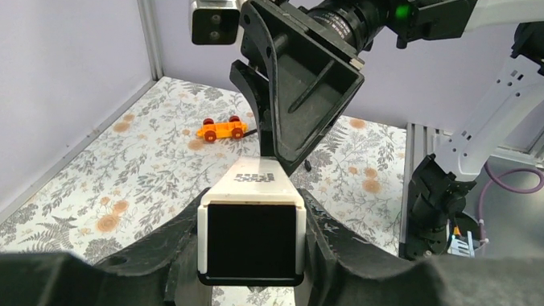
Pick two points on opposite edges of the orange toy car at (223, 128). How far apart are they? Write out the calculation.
True size ≈ 11.9 cm
Edges: (197, 131), (246, 126)
Apparent size = √((246 − 197)² + (131 − 126)²) = 49 px
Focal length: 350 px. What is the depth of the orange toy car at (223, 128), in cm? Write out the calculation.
Distance from the camera = focal length × true size ÷ apparent size = 350 × 11.9 ÷ 49 = 85.0 cm
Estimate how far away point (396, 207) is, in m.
0.693
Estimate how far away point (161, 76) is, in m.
1.051
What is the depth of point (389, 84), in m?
0.853
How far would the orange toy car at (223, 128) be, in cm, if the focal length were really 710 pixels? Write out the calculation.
Distance from the camera = focal length × true size ÷ apparent size = 710 × 11.9 ÷ 49 = 172.4 cm
